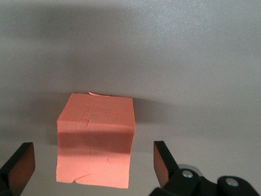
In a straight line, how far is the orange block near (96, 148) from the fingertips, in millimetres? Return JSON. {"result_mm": 2}
